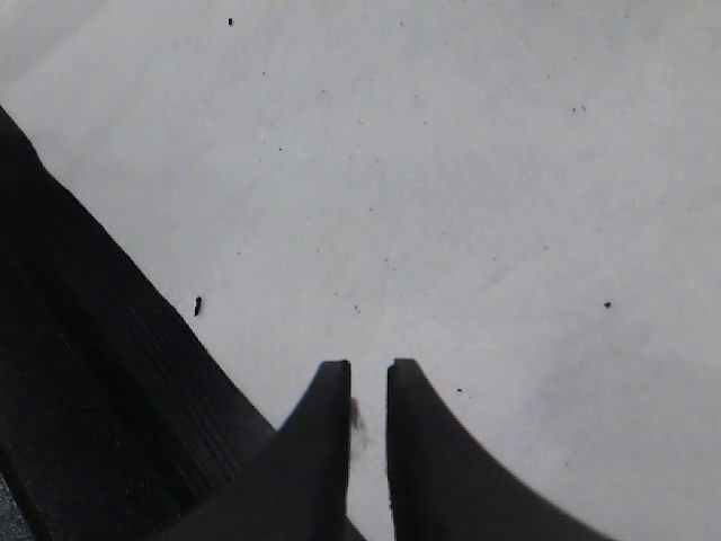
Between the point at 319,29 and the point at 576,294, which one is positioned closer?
the point at 576,294

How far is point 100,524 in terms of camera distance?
0.753 ft

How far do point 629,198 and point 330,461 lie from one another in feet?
0.48

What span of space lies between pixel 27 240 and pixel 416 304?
0.22 m

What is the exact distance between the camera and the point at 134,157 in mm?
281

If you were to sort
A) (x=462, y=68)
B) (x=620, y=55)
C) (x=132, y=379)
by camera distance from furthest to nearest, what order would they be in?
(x=132, y=379) → (x=462, y=68) → (x=620, y=55)

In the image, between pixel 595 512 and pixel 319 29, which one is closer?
pixel 595 512

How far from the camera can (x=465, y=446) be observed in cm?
8.2

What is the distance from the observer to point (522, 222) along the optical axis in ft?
0.64

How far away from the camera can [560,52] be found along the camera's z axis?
202 millimetres

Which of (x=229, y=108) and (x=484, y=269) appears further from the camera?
(x=229, y=108)

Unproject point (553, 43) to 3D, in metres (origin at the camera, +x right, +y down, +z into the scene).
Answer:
(0.069, -0.074, 0.204)

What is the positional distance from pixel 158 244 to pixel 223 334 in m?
0.06

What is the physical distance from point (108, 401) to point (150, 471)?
4.0 centimetres

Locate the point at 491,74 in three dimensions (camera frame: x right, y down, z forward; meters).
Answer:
(0.048, -0.065, 0.211)

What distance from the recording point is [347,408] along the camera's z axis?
0.10 metres

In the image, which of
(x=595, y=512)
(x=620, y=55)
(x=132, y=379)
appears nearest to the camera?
(x=595, y=512)

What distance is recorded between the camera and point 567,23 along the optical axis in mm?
203

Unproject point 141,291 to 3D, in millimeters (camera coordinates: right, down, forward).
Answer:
(-106, 22, 260)

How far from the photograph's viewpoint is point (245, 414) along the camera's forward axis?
0.22m

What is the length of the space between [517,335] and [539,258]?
27mm

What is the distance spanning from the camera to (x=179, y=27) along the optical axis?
0.944 feet

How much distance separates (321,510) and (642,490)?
0.14 metres
